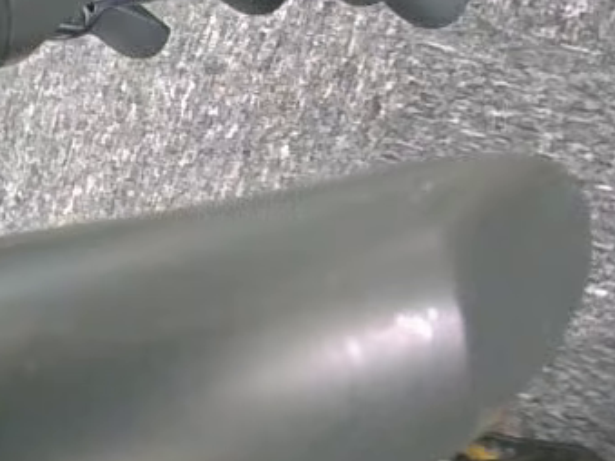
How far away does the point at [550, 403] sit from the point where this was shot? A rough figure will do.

28cm

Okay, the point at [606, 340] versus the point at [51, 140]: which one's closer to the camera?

The point at [606, 340]

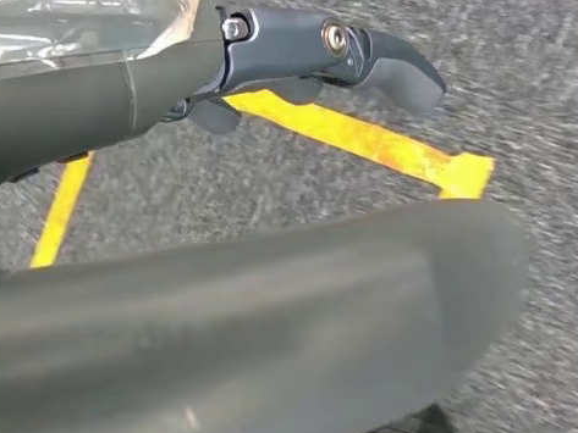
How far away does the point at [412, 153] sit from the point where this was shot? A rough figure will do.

29cm

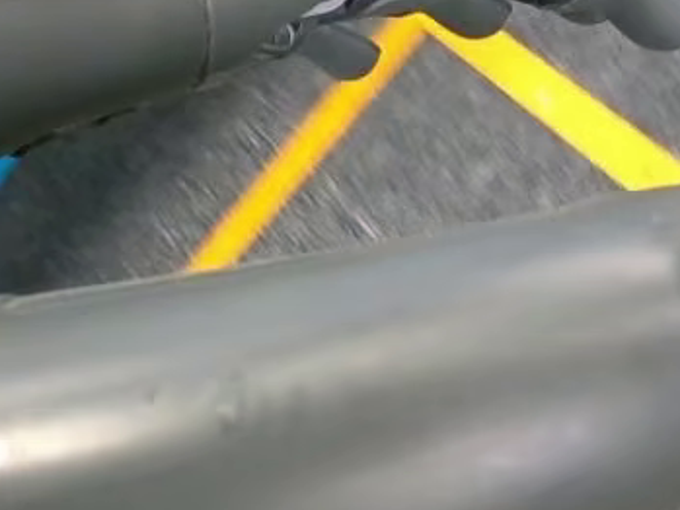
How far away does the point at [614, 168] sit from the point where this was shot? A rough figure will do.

30cm

